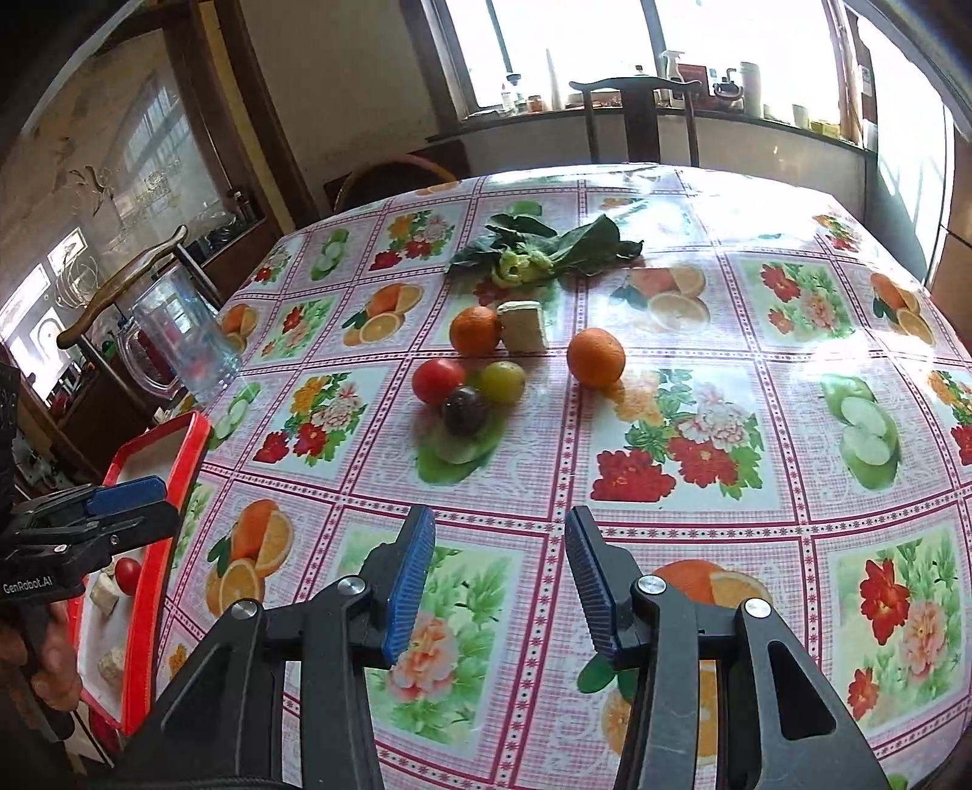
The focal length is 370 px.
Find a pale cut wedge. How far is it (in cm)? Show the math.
Position in the image: (523, 326)
Opposite edges: (517, 301), (524, 354)
Span in pixels = √((524 − 517)² + (354 − 301)²) = 53 px
Actual span ≈ 3.5 cm
Distance = focal length × actual span ÷ span in pixels = 370 × 3.5 ÷ 53 = 24.4 cm
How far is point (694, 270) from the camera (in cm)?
25.7
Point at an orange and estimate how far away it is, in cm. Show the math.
Position in the image: (475, 330)
Opposite edges: (474, 306), (474, 357)
Span in pixels = 357 − 306 = 51 px
Actual span ≈ 3.4 cm
Distance = focal length × actual span ÷ span in pixels = 370 × 3.4 ÷ 51 = 24.7 cm
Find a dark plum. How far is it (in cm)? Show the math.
Position in the image: (465, 411)
Opposite edges: (453, 390), (476, 434)
Span in pixels = √((476 − 453)² + (434 − 390)²) = 50 px
Actual span ≈ 2.7 cm
Distance = focal length × actual span ÷ span in pixels = 370 × 2.7 ÷ 50 = 20.0 cm
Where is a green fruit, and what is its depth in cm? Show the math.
Position in the image: (502, 381)
Opposite edges: (479, 374), (524, 390)
Span in pixels = √((524 − 479)² + (390 − 374)²) = 48 px
Actual span ≈ 2.8 cm
Distance = focal length × actual span ÷ span in pixels = 370 × 2.8 ÷ 48 = 21.6 cm
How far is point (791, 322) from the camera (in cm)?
20.4
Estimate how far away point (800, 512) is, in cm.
13.1
